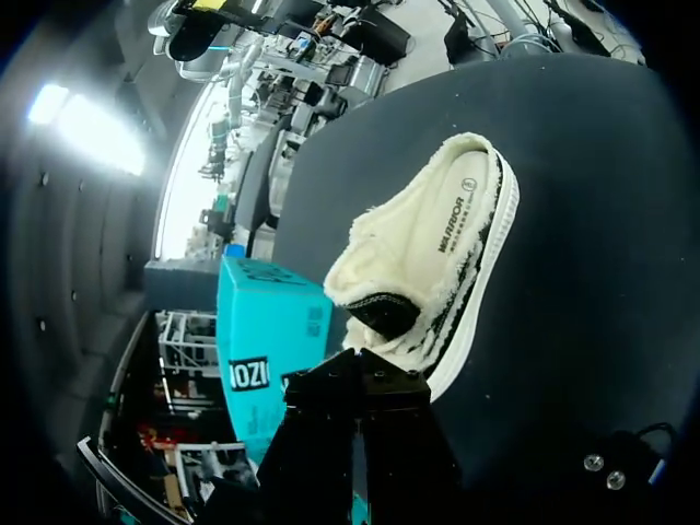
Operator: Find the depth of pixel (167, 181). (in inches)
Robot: Close to 140.7 inches.
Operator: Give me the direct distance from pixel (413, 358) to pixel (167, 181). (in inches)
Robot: That's roughly 229.3 inches.
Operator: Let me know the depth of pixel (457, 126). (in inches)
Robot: The depth is 8.3 inches.
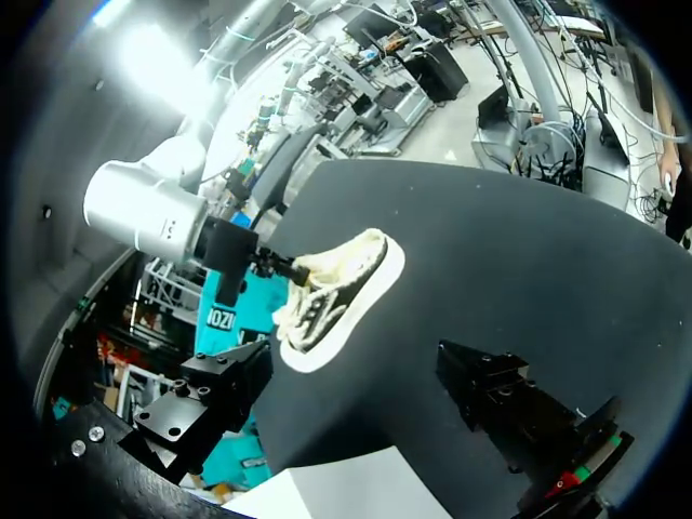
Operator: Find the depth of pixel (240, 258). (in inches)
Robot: Close to 10.4 inches.
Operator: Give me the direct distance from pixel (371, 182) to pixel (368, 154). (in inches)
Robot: That's roughly 75.8 inches.
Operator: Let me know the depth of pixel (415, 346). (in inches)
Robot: The depth is 9.9 inches.
